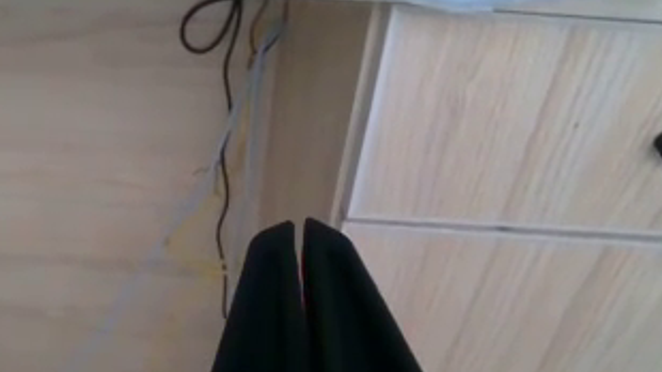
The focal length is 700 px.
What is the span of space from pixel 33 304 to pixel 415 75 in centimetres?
87.1

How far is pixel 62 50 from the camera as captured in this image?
0.84 meters

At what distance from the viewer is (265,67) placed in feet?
2.78

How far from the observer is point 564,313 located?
488mm

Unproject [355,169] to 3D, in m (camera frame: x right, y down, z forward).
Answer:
(0.013, -0.008, 0.403)

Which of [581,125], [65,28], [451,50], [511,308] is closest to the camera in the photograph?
[451,50]

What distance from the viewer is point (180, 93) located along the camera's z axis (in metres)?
0.89

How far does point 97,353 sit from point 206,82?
1.716 ft

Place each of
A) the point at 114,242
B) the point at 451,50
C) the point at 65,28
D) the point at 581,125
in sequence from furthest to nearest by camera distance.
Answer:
the point at 114,242 → the point at 65,28 → the point at 581,125 → the point at 451,50

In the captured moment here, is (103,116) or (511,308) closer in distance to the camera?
(511,308)

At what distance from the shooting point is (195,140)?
0.92 metres

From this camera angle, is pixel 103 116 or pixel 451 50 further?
pixel 103 116

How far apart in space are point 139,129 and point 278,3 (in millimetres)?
244

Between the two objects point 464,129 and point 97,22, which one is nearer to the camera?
point 464,129

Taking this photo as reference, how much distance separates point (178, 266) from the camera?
1.04 meters

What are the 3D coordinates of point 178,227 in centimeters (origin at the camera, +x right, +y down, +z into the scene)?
(-21.6, 5.9, 100.0)

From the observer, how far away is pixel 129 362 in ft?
3.76

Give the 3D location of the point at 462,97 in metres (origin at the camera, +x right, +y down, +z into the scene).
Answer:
(0.066, -0.044, 0.384)

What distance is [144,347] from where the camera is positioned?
1.13 metres

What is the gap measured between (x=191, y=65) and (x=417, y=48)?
550 mm

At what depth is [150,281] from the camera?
1050mm

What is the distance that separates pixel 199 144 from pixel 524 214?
0.57 m

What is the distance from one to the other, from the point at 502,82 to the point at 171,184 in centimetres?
65.1
